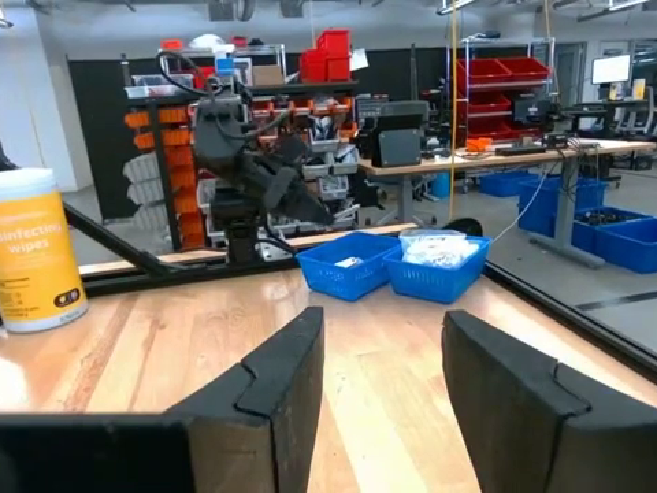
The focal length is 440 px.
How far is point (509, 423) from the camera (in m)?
0.071
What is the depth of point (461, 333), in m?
0.090
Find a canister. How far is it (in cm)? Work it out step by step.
Pixel: (23, 247)
Endpoints: (5, 171), (44, 330)
Span in the image = √((44 − 5)² + (330 − 171)²) = 164 px
True span ≈ 21.6 cm
Depth = focal length × true span ÷ span in the image = 440 × 21.6 ÷ 164 = 58.0 cm
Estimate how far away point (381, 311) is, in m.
0.596
